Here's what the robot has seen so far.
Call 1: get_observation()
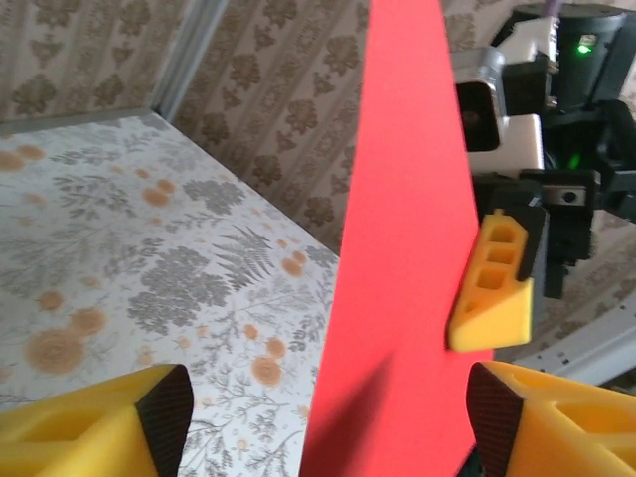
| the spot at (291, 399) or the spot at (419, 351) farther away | the spot at (291, 399) |
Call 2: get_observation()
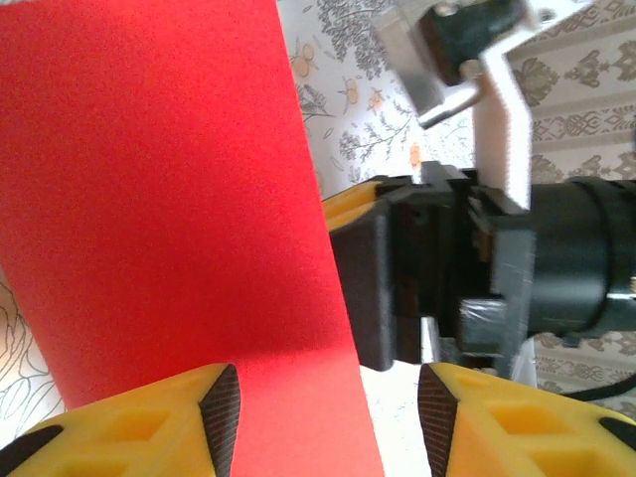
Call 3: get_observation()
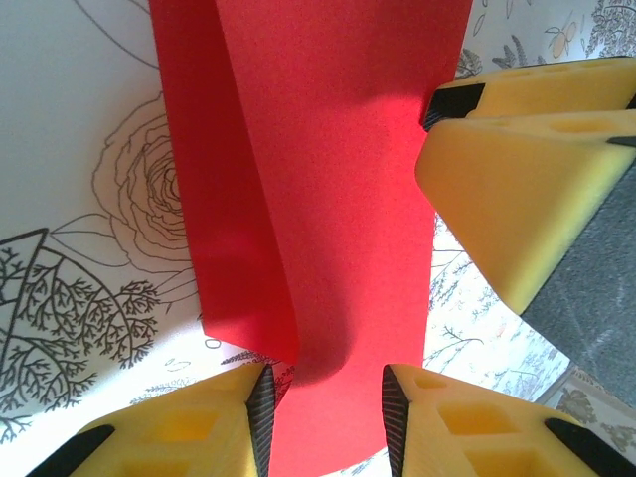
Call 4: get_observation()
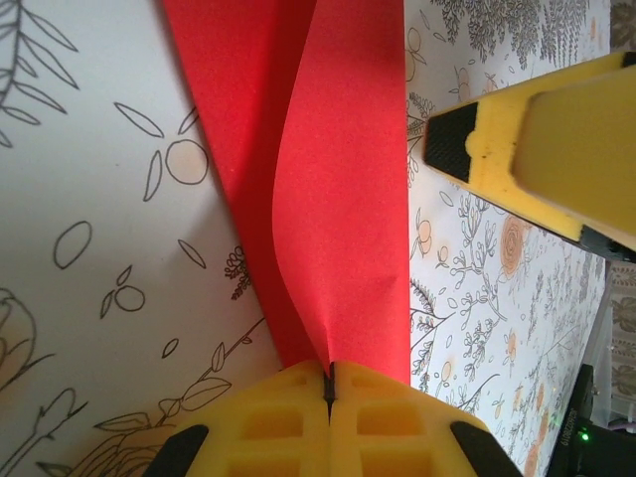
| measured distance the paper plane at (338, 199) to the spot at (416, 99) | 6.1 centimetres |
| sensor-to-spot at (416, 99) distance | 13.9 centimetres |
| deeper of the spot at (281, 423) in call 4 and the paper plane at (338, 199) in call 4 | the paper plane at (338, 199) in call 4 |
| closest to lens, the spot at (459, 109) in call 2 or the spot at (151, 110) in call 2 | the spot at (151, 110) in call 2 |
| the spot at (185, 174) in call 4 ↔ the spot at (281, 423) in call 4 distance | 5.2 centimetres |
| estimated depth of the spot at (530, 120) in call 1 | 17.9 centimetres |
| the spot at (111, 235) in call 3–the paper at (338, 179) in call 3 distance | 5.9 centimetres |
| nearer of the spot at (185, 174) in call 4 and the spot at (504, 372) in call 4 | the spot at (185, 174) in call 4 |
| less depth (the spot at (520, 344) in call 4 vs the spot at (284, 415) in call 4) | the spot at (284, 415) in call 4 |
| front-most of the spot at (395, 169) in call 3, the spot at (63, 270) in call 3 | the spot at (63, 270) in call 3 |
